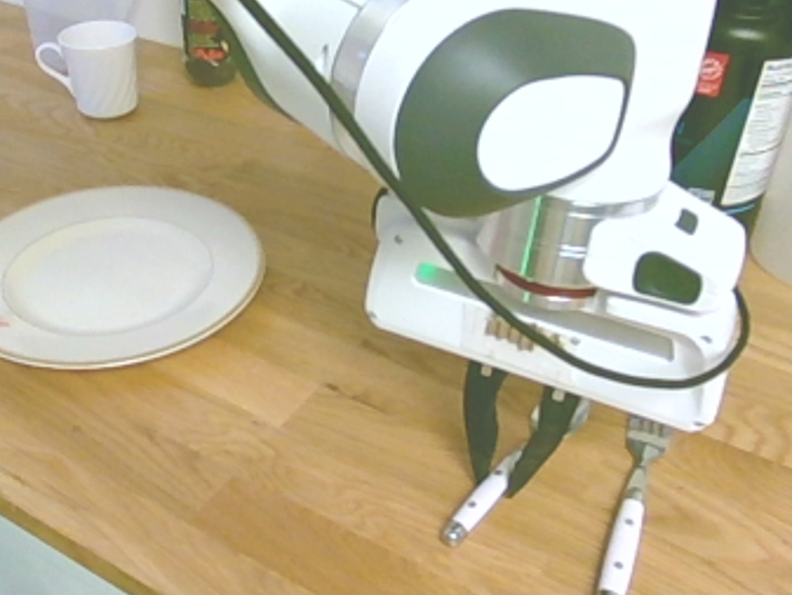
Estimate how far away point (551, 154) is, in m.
0.356
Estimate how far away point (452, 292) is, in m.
0.505
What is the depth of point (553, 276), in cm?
44.0
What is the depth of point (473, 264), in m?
0.489
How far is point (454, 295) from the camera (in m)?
0.505
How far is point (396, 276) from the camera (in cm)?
51.8
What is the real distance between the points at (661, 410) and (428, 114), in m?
0.230
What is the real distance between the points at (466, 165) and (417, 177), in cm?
1.9
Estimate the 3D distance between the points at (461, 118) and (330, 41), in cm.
7.2
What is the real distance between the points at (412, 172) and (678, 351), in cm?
19.3
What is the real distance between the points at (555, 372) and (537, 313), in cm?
3.5
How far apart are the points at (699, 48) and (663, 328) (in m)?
0.134
